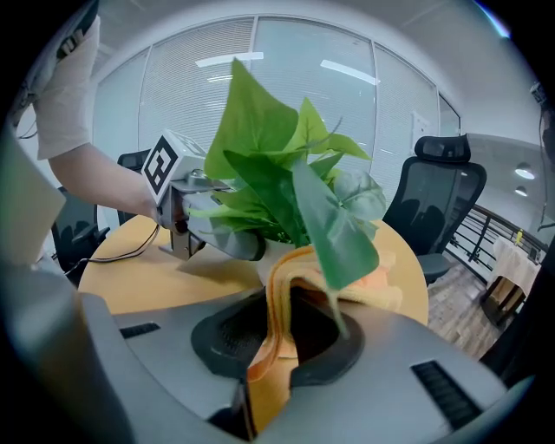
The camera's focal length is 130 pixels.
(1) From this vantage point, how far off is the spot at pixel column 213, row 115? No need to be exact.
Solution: 0.78 m.
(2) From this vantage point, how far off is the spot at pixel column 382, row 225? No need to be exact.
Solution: 0.43 m.
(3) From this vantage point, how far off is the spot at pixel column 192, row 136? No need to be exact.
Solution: 0.82 m.
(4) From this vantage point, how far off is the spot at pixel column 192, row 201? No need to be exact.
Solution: 0.11 m.
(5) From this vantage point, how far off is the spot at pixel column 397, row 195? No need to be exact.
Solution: 0.66 m.
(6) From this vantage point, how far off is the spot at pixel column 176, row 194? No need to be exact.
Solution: 0.12 m.
